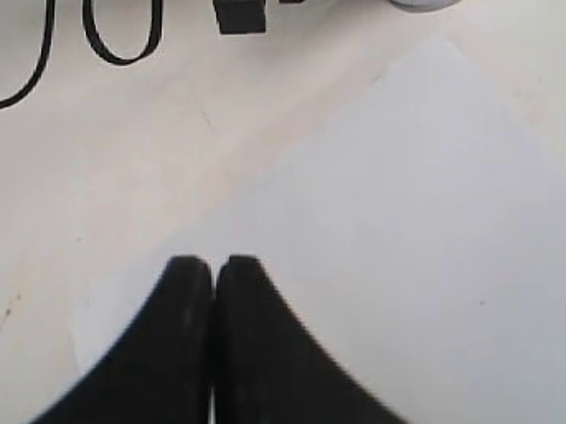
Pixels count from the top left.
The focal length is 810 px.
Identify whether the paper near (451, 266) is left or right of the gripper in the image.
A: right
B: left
A
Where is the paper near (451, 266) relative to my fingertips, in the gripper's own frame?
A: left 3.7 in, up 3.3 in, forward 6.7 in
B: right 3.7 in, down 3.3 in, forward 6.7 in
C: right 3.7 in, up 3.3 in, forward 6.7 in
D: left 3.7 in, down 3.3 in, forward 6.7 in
B
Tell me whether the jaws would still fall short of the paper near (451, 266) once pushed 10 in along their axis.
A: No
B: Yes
A
